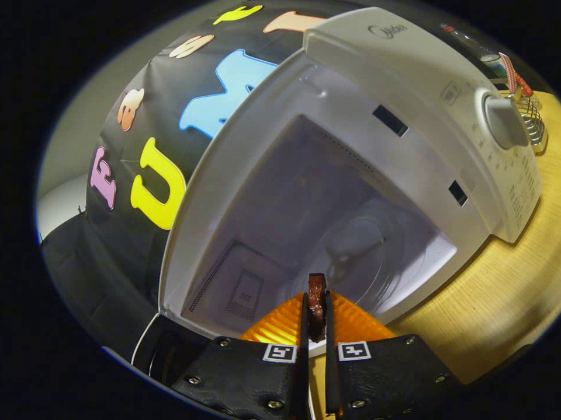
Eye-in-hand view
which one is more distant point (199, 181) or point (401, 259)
point (401, 259)
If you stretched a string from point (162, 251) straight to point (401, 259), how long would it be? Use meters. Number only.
0.767
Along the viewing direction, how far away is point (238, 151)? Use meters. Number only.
0.110
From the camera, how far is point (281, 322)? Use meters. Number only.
0.088
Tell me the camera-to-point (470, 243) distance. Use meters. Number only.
0.098
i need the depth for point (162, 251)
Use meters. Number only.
0.631
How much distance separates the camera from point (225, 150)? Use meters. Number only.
0.111
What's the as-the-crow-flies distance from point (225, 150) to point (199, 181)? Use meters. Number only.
0.030
